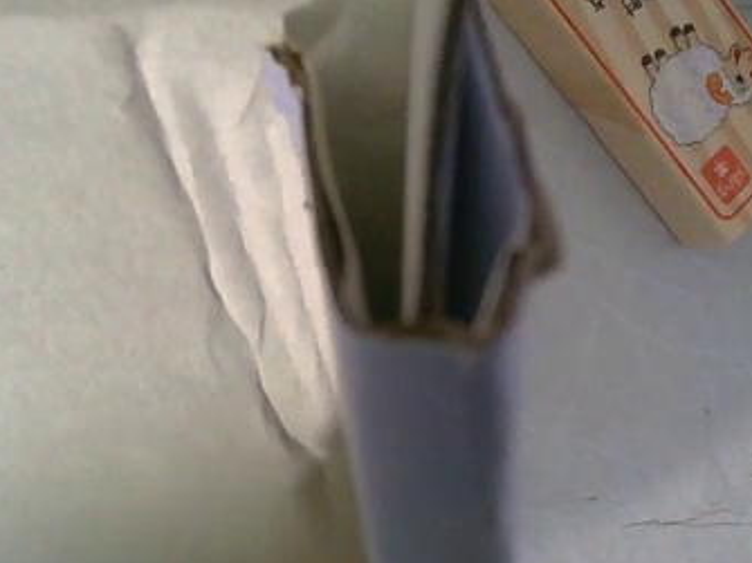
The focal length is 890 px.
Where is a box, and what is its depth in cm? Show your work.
Pixel: (616, 3)
Edges: (590, 124), (734, 10)
Apparent span = √((734 - 590)² + (124 - 10)²) = 184 px
Actual span ≈ 3.1 cm
Depth = focal length × actual span / apparent span = 890 × 3.1 / 184 = 15.0 cm
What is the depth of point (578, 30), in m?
0.142
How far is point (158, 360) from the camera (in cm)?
13.1
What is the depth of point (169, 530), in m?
0.132
